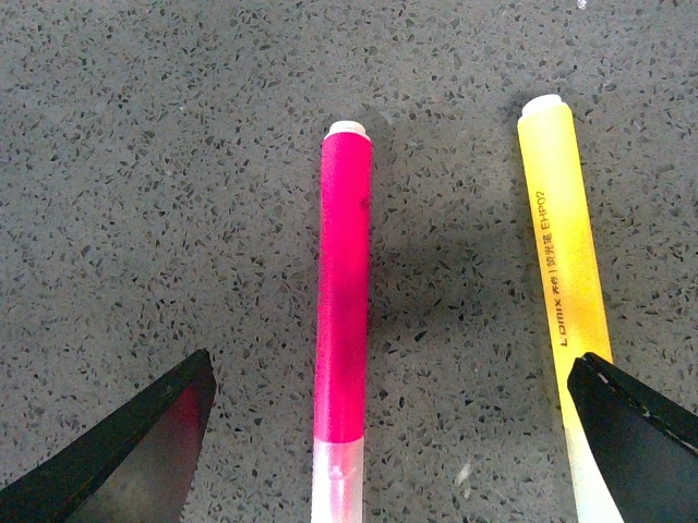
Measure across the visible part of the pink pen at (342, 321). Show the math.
True size: about 1.4 cm
Endpoints: (319, 321), (366, 322)
Size in pixels = sqrt((366 - 319)^2 + (322 - 321)^2) = 47 px
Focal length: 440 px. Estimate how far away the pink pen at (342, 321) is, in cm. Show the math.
Distance = focal length * true size / size in pixels = 440 * 1.4 / 47 = 13.1 cm
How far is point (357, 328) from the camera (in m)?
0.128
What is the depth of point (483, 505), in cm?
12.6
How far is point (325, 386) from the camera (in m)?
0.125
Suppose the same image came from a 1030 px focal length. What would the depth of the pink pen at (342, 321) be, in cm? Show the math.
Distance = focal length * true size / size in pixels = 1030 * 1.4 / 47 = 30.7 cm
